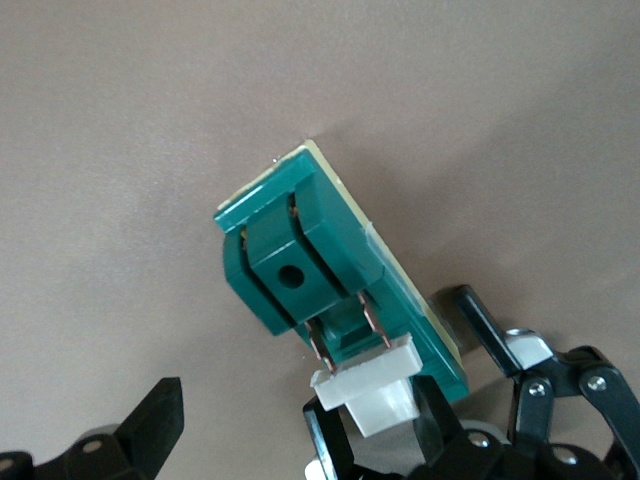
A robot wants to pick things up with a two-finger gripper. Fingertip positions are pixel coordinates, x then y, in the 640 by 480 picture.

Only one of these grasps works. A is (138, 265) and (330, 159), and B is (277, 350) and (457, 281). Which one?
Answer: B

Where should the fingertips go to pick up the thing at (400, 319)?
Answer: [[248, 317], [440, 236]]

